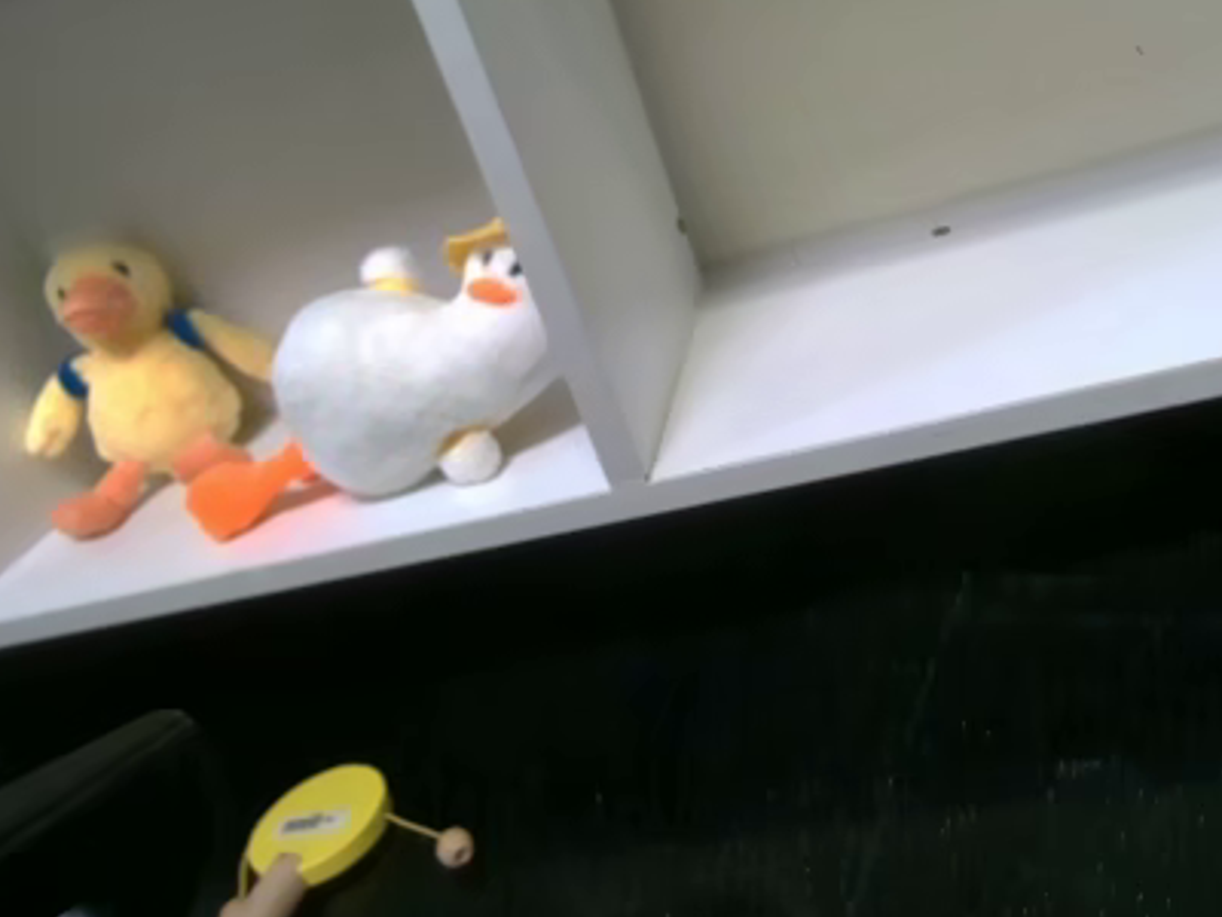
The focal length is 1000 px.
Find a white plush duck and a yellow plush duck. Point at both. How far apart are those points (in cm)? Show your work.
White plush duck: at (404, 368), depth ≈ 34.2 cm
Yellow plush duck: at (154, 389), depth ≈ 44.6 cm
Difference across the image ≈ 14.2 cm
Depth difference = 44.6 - 34.2 = 10.4 cm
Total distance = √(difference across the image² + depth difference²) = √(14.2² + 10.4²) = 17.6 cm
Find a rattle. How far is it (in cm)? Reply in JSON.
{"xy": [331, 817], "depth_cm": 35.0}
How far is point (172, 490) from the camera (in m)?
0.447
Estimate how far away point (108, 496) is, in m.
0.441
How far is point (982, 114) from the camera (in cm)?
44.8
